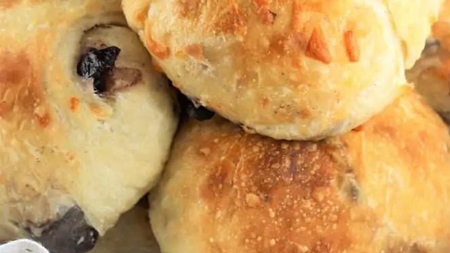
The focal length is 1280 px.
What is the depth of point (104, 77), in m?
0.348
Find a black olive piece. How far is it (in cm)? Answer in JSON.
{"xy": [65, 234], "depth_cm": 34.2}
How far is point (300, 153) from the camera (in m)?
0.346
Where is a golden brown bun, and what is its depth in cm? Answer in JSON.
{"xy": [312, 205], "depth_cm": 34.1}
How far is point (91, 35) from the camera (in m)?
0.357
